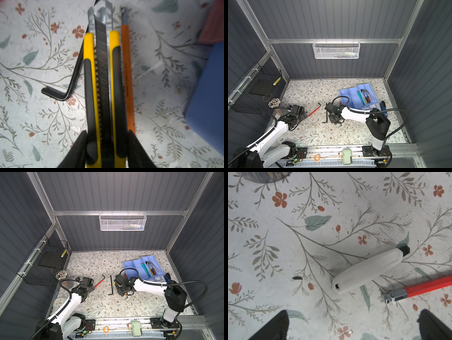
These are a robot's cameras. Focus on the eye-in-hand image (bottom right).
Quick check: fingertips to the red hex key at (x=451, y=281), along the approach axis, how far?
In the pointing direction, the distance still to close between the jaws and the red hex key at (x=451, y=281) is 2.4 inches.
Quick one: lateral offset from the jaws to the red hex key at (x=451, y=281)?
Taken left-right from the claw, the red hex key at (x=451, y=281) is located 4.7 inches right.
